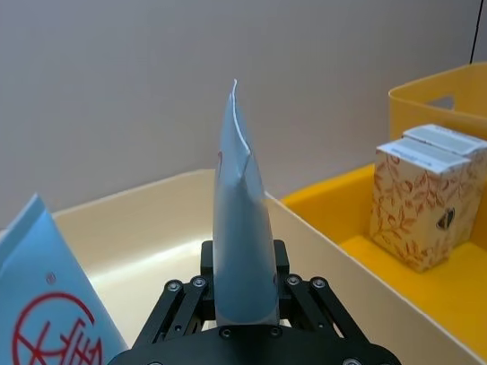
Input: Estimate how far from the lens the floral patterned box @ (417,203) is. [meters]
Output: 0.279
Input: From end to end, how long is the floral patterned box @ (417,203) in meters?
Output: 0.104
